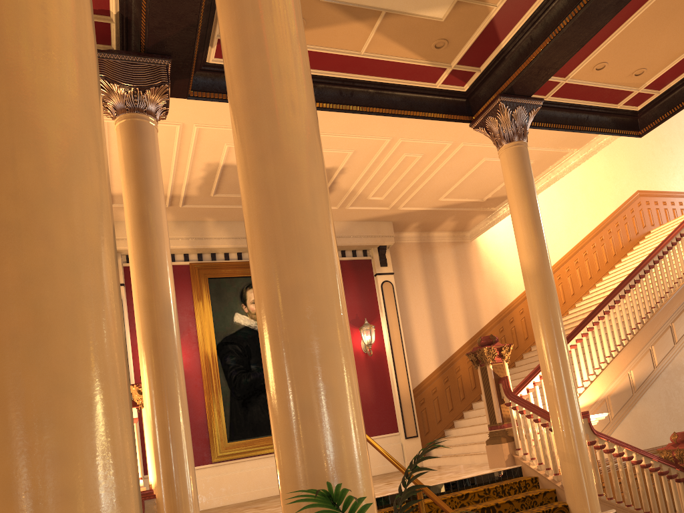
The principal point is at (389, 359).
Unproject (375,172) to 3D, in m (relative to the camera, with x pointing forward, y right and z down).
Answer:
(9.15, -0.24, -2.95)

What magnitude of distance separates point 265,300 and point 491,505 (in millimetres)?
5014

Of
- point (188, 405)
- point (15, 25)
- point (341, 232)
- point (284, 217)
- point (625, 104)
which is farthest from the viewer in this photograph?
point (341, 232)

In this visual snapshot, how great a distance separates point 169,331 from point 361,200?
5.91m

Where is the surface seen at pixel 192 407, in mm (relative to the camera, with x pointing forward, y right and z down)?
(9647, -3229, 783)

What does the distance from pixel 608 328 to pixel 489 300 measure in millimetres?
4154

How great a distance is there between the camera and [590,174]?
48.4 ft

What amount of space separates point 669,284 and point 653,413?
224 cm

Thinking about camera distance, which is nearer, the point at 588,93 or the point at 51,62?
the point at 51,62

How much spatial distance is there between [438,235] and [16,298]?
11912 mm

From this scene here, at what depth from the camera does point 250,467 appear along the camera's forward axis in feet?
32.3

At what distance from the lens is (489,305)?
12752mm

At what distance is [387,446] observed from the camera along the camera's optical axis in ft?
35.7

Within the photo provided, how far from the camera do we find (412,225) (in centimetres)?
1181

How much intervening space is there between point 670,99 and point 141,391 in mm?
7793

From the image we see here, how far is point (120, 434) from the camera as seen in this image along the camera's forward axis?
3.66ft

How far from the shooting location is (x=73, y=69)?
1.18 m

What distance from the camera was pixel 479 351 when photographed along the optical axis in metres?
7.77

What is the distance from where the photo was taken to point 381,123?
7.79 meters

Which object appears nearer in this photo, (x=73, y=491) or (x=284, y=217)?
(x=73, y=491)

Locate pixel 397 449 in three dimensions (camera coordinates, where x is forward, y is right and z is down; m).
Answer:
(10.96, 0.21, 1.68)

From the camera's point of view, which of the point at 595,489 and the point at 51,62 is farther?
the point at 595,489

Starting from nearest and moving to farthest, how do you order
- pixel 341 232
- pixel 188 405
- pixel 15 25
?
1. pixel 15 25
2. pixel 188 405
3. pixel 341 232
